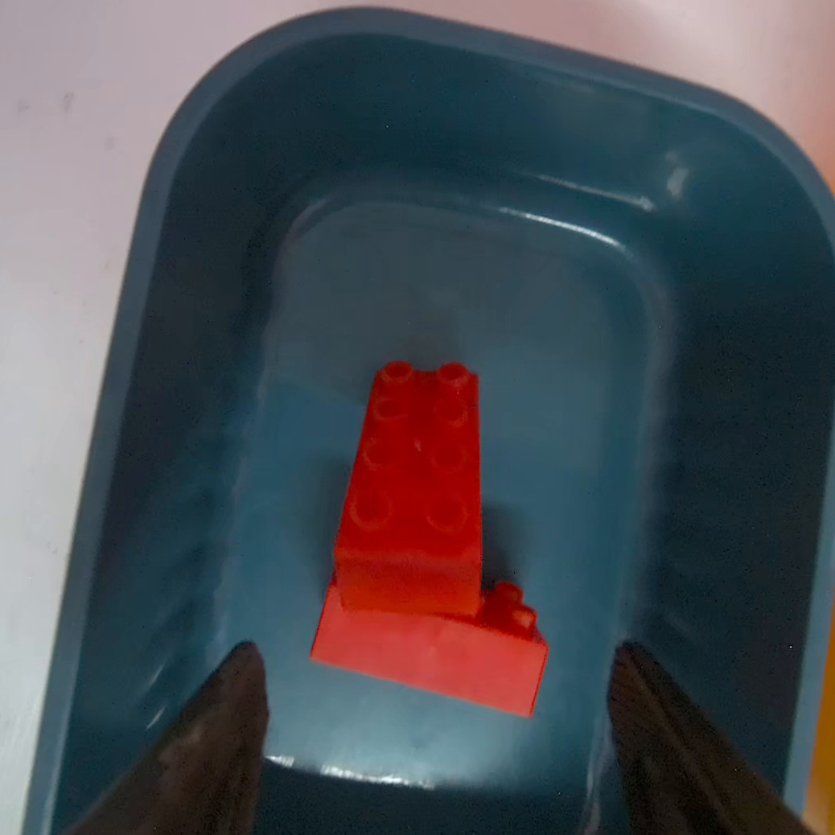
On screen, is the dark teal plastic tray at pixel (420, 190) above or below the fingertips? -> Above
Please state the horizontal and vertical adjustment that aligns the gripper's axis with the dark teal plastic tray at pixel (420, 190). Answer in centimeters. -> Left: 0.4 centimeters, up: 5.8 centimeters
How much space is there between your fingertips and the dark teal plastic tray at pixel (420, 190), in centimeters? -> Around 13.2 centimeters
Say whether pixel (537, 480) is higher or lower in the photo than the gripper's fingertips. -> Higher
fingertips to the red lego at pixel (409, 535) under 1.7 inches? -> Yes
